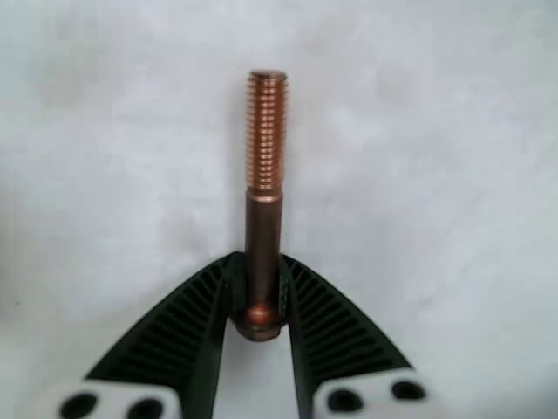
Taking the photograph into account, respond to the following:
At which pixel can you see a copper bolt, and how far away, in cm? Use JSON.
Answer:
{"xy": [264, 166], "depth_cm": 10.3}

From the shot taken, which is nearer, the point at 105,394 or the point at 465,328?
the point at 105,394

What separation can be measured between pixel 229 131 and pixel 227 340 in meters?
0.074

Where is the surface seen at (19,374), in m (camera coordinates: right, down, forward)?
(-0.088, 0.056, 0.132)

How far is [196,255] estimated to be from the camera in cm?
12.6

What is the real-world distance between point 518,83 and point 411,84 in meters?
0.035

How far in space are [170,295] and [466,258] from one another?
0.344ft

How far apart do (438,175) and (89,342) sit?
0.420 ft

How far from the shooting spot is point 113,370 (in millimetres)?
83

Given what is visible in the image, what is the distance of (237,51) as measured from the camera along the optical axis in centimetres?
10.4

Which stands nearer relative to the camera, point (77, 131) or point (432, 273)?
point (77, 131)

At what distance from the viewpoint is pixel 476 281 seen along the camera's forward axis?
0.491ft

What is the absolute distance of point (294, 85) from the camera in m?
0.109

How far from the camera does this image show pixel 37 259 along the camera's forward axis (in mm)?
118

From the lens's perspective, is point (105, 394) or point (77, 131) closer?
point (105, 394)

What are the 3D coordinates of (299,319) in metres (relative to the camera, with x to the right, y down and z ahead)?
(0.005, 0.028, 0.101)

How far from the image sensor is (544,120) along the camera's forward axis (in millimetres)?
126

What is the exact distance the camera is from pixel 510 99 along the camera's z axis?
122 millimetres
